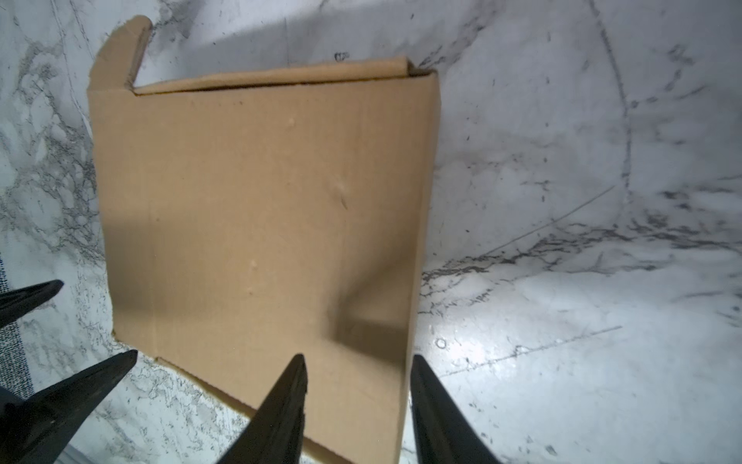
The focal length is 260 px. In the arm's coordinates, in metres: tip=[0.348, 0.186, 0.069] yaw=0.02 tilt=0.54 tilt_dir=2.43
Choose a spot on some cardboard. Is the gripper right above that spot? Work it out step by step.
Cardboard: pixel (264, 181)
Going straight down, the gripper lands at: (373, 358)
Error right in the picture ≈ -0.049 m
Error up in the picture ≈ 0.065 m
Picture right, in the arm's axes = (cos(yaw), sin(yaw)) = (cos(0.02), sin(0.02)) = (1.000, 0.020)
Picture up, in the arm's axes = (-sin(yaw), cos(yaw)) = (-0.020, 1.000)
Move = error right × picture right + error up × picture up = -0.049 × (1.000, 0.020) + 0.065 × (-0.020, 1.000) = (-0.050, 0.064) m
Target = tip + move = (0.348, 0.186) + (-0.050, 0.064) = (0.298, 0.250) m
Distance to move = √((-0.050)² + 0.064²) = 0.081 m
Lined up (within 0.02 m)? 0.081 ≥ 0.02, so no
